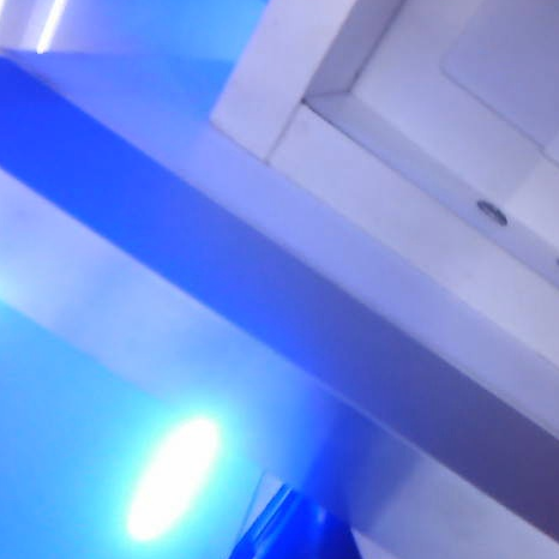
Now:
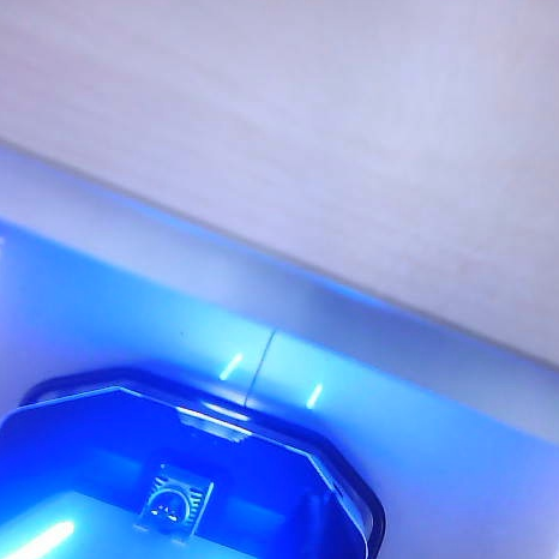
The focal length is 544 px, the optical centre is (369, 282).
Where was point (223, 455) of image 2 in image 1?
out of view
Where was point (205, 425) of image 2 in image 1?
out of view
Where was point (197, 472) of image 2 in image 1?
out of view
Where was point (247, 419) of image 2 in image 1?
out of view
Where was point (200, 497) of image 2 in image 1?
out of view
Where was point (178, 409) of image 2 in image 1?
out of view
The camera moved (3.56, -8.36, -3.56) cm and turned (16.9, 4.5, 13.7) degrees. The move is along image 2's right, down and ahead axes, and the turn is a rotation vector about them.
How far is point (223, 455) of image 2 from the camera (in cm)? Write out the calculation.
In image 1: out of view, so can't triangulate
Estimated depth ≈ 12.0 cm
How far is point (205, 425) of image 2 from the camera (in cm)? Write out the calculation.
In image 1: out of view, so can't triangulate
Estimated depth ≈ 12.0 cm
